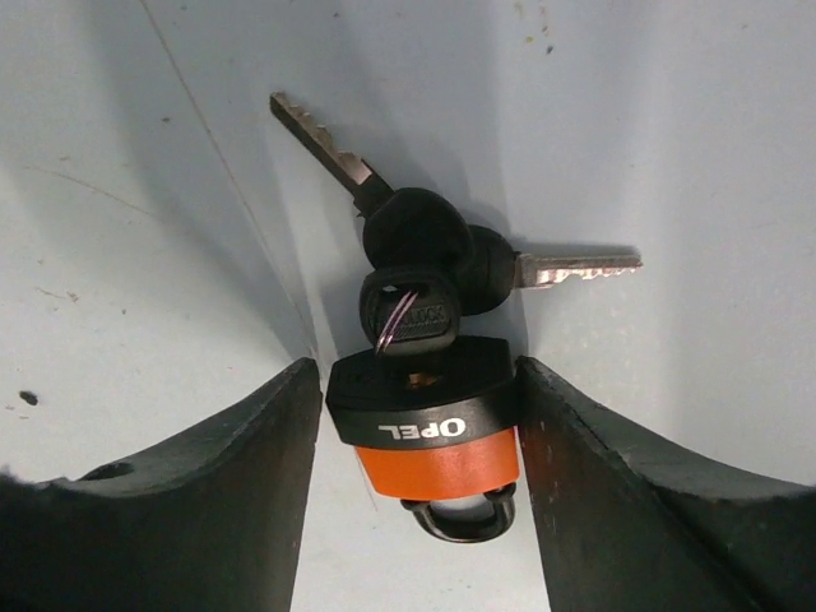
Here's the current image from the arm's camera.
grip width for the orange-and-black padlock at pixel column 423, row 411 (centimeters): 4
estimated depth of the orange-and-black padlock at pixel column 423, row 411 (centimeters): 12
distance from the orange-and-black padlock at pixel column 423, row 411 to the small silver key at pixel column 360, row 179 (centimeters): 5
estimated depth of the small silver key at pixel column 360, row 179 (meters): 0.12
